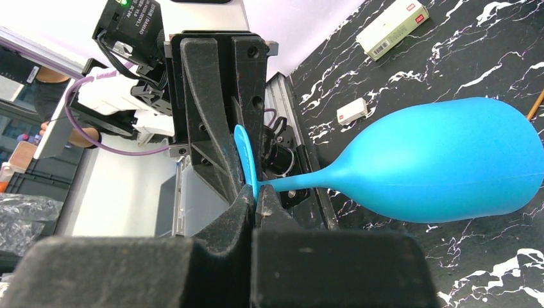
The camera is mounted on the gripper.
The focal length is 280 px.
Depth comparison between point column 367, row 178 and point column 135, row 59: which is farther?
point column 135, row 59
From the camera, how far is point column 320, row 153?
561 millimeters
Looking at this photo, what's the depth of point column 44, row 169?
2045 millimeters
From where this photo was taken, how far away is point column 496, row 119?
148 millimeters
farther from camera: point column 507, row 26 or point column 149, row 35?
point column 507, row 26
Compute the norm of the vector from point column 496, row 119 to point column 320, row 153.
414 millimeters
dist point column 44, row 169 to point column 507, row 26?
2632 millimeters
